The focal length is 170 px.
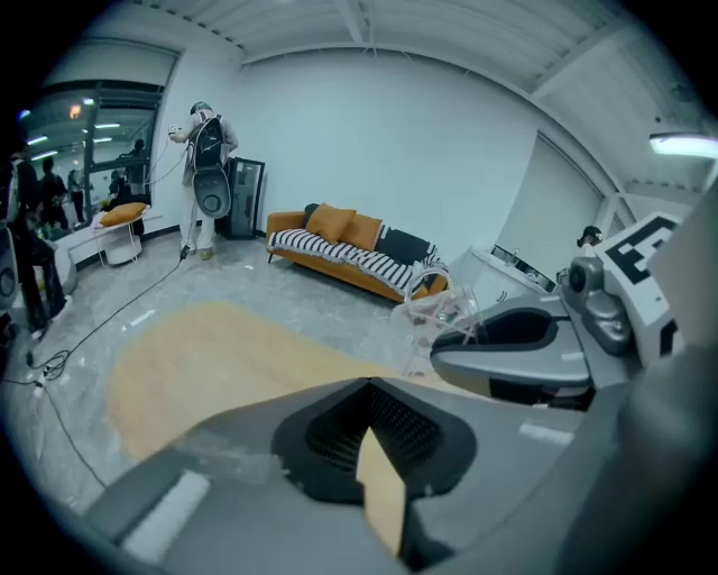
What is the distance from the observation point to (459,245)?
161.6 centimetres

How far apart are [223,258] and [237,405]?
172.4 centimetres

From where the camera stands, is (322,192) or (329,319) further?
(322,192)

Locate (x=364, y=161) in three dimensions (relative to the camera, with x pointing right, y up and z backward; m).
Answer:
(0.009, 1.298, -1.462)

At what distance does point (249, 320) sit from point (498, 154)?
226.9 cm

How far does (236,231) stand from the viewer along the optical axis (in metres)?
1.826

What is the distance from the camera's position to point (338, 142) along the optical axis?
1.413 metres

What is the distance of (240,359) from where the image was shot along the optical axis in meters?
0.336

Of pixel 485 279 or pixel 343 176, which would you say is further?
pixel 343 176

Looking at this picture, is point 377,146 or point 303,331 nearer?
point 303,331

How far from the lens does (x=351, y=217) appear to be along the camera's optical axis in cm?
143.8

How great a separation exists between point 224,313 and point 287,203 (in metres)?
1.873

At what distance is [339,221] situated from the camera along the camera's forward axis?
1.418 m

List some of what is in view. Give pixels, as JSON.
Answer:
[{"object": "clear plastic container", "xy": [439, 310]}, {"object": "table", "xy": [190, 361]}]

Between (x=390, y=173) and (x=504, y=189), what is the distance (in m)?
1.161

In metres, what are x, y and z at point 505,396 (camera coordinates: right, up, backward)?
(0.084, -0.063, -0.072)

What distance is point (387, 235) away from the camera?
1.684 metres

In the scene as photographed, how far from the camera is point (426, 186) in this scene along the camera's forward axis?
4.753ft
